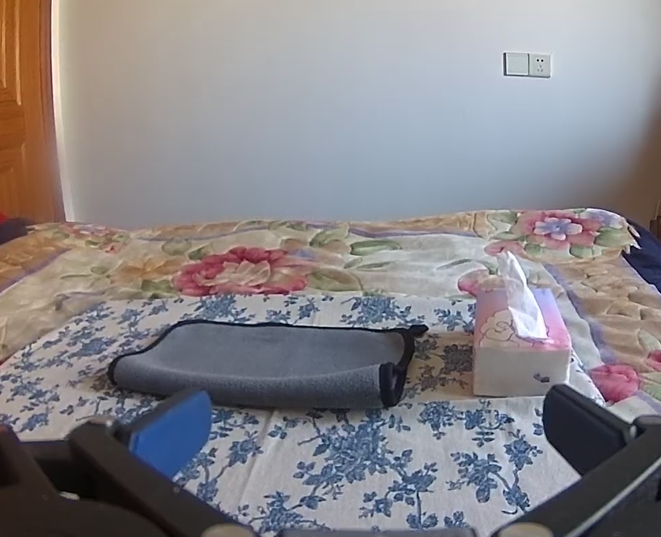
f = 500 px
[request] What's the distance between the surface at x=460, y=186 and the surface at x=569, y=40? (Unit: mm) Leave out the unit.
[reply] 677
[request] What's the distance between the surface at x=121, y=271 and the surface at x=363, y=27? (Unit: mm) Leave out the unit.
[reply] 1215
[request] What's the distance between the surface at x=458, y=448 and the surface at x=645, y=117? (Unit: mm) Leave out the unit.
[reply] 1706
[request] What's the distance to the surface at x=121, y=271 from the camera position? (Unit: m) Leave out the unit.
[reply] 0.934
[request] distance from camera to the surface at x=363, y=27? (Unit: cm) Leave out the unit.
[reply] 163.2
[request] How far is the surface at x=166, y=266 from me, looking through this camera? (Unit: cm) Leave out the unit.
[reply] 94.7
